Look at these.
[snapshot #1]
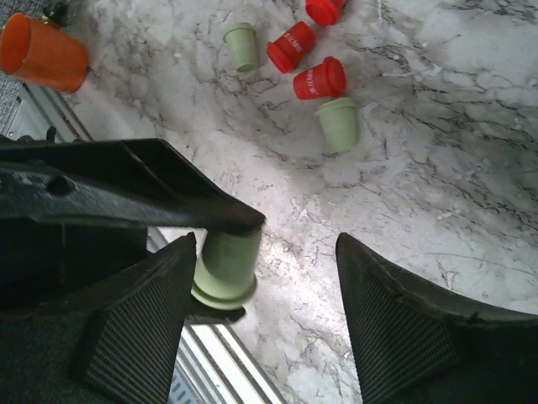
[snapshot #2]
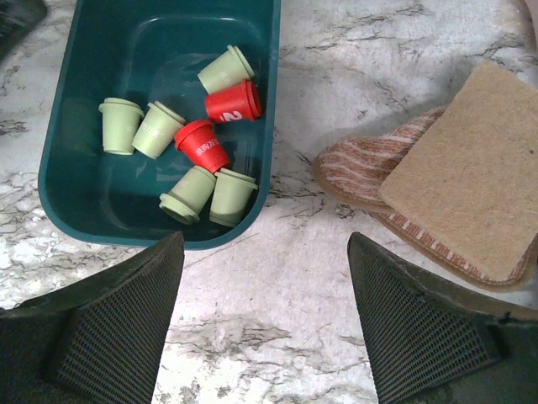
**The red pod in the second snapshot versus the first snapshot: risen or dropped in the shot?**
Dropped.

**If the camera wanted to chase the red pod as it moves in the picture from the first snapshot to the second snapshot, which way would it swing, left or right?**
Left.

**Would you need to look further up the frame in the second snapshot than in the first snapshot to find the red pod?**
No.

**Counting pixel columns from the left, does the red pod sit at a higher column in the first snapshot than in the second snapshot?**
Yes.

